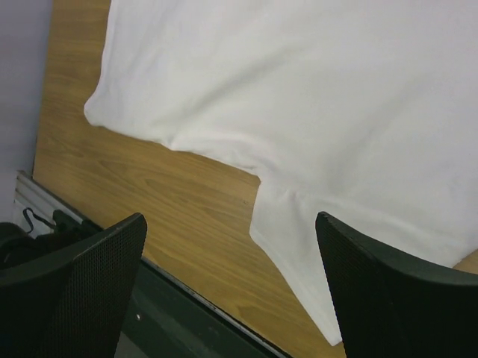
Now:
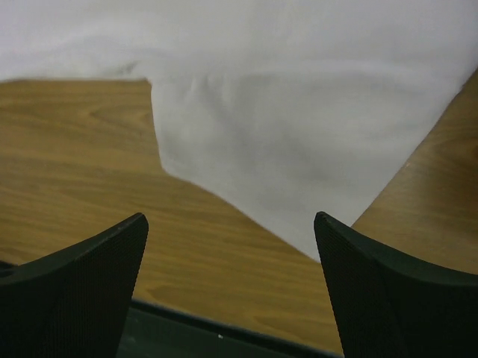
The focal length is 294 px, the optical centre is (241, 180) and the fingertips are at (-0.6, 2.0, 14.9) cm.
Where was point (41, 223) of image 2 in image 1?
[176, 228]
